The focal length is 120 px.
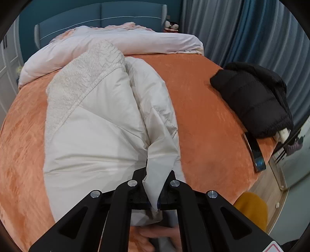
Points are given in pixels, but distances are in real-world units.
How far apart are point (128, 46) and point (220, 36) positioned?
1.267 meters

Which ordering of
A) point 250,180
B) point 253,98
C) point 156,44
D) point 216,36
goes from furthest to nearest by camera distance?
point 216,36 → point 156,44 → point 253,98 → point 250,180

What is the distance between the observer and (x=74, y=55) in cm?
58.4

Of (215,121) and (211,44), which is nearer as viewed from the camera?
(215,121)

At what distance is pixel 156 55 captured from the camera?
2.585 feet

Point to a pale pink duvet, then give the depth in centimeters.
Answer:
(124, 43), 65.8 centimeters

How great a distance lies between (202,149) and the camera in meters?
0.320

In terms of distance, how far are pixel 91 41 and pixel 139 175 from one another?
92.7 centimetres

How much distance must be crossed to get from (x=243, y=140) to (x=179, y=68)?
1.821 ft

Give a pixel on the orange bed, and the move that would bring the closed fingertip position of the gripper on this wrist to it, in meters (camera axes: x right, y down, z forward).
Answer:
[205,120], offset (0.177, -0.070, 0.267)

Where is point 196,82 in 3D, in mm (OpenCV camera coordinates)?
(216, -253, 574)

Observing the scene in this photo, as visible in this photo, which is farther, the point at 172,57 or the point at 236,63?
the point at 172,57

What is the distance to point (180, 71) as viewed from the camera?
638mm

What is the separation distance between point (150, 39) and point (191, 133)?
2.622 ft

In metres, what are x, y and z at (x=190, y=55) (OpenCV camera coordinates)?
(0.316, -0.675, 0.904)

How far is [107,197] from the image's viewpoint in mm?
73

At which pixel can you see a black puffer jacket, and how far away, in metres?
[256,100], 0.357 metres

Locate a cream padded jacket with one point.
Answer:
(97, 128)

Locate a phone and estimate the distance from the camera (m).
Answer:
(256, 155), 0.309 m

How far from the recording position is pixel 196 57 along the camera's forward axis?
902mm

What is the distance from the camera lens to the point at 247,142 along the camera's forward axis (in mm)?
343

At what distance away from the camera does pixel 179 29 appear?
61.85 inches
